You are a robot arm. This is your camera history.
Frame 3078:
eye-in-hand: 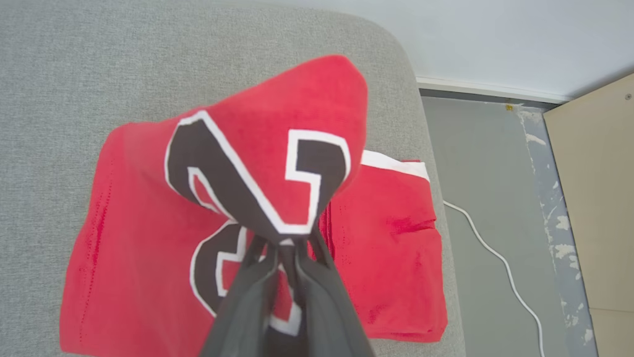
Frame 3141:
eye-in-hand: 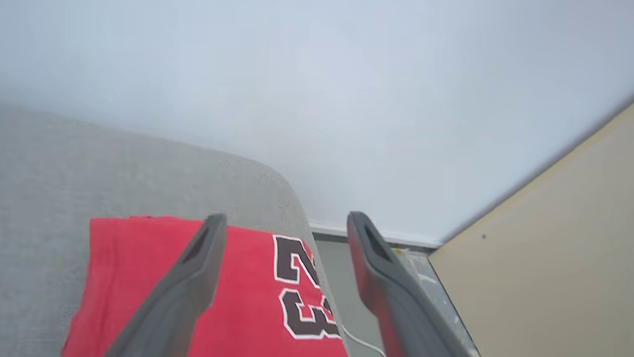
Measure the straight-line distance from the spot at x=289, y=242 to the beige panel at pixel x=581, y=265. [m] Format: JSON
{"result_m": 0.812}
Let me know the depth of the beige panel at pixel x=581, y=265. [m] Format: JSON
{"result_m": 0.725}
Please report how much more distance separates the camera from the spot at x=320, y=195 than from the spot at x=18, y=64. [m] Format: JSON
{"result_m": 0.334}
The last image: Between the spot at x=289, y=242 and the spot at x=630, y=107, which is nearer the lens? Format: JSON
{"result": "spot at x=289, y=242"}
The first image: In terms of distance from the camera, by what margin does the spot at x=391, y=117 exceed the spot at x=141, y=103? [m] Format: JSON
{"result_m": 0.100}
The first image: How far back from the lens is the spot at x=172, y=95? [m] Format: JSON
{"result_m": 0.263}
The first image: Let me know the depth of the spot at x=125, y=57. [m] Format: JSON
{"result_m": 0.261}
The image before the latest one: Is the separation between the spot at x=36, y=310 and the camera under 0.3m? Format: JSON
{"result": true}
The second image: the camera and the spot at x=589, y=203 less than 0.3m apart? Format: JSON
{"result": false}
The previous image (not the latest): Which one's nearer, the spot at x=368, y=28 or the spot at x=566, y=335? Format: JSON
{"result": "spot at x=368, y=28"}
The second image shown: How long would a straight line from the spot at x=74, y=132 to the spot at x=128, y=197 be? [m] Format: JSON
{"result_m": 0.106}
